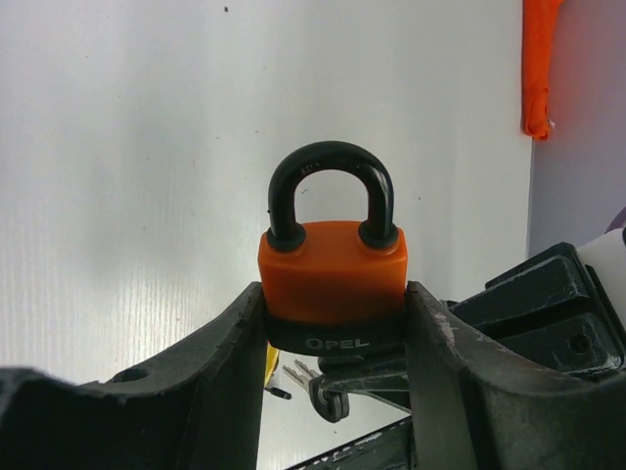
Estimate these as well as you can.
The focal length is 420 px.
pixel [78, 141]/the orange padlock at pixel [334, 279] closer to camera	orange padlock at pixel [334, 279]
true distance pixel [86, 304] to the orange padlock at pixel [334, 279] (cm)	29.1
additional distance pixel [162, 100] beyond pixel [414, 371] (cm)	25.2
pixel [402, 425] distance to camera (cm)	57.8
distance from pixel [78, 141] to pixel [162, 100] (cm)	7.5
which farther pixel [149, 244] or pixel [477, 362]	pixel [149, 244]
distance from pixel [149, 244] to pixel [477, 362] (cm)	33.6
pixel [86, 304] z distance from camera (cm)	34.3
